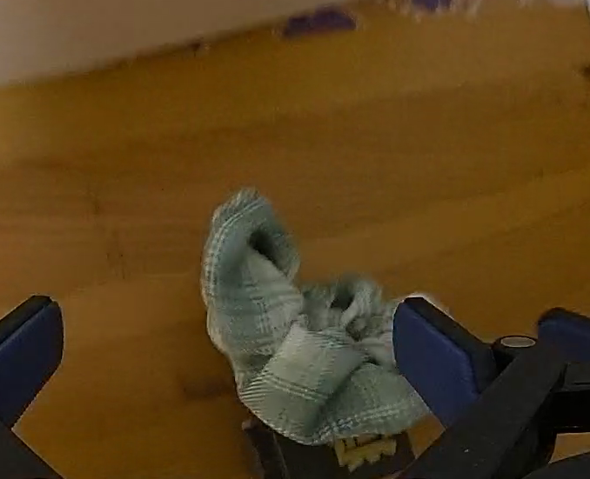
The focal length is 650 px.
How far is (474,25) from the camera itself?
271 mm

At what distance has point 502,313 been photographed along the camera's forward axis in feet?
0.76

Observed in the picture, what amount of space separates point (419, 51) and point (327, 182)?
0.243ft

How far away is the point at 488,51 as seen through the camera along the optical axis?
0.27 meters

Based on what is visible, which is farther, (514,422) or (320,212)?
(320,212)

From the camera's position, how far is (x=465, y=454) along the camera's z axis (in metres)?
0.07

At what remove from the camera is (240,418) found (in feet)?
0.69

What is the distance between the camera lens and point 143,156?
226 mm

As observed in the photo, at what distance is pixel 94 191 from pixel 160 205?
0.079ft

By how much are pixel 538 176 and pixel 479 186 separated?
3.0 cm

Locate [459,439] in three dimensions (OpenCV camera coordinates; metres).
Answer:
(0.021, 0.026, 0.078)

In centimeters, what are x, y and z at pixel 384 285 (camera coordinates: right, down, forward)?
(3.2, 1.7, 22.9)

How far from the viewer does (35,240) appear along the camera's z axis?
210 millimetres

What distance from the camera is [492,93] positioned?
26.2 cm

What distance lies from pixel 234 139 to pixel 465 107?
0.10 metres

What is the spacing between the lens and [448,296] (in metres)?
0.23

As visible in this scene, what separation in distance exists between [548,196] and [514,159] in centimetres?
2.1

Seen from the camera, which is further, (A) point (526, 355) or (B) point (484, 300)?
(B) point (484, 300)

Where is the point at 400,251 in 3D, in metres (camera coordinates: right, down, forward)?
(0.039, 0.005, 0.235)

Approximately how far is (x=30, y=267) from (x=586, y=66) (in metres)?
0.26

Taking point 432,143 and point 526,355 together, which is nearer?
point 526,355
